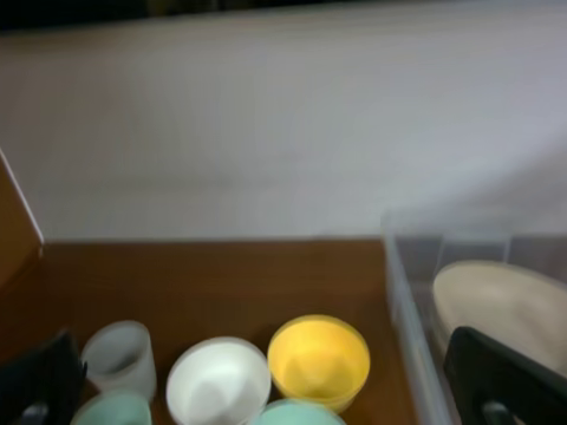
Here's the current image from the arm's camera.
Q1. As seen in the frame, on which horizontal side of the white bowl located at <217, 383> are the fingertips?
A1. right

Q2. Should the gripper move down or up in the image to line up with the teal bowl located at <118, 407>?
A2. down

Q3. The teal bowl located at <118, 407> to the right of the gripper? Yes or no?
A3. no

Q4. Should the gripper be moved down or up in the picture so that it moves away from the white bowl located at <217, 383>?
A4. up

